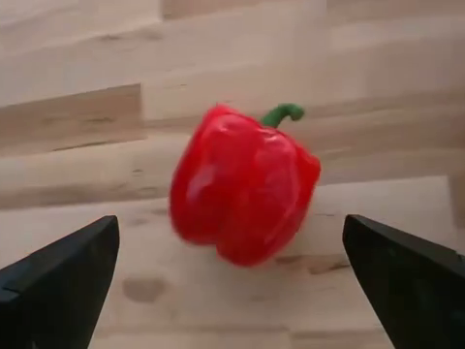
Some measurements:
How far does the TCP still need to travel forward to reach the level of the red bell pepper @ (242, 184)? (in centimetres) A rough figure will do. 5 centimeters
